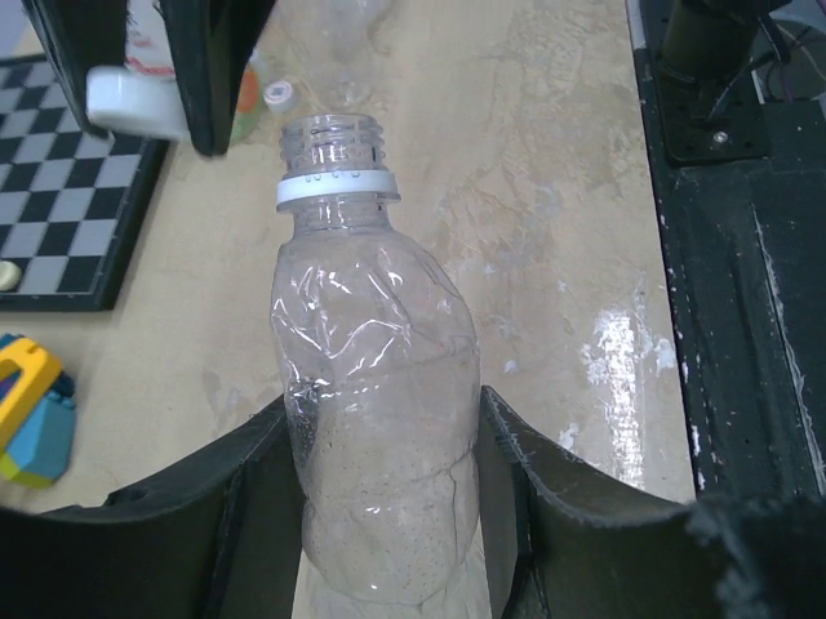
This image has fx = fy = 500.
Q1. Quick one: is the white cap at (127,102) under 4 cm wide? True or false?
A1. True.

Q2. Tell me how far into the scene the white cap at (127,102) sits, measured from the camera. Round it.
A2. Roughly 14 cm.

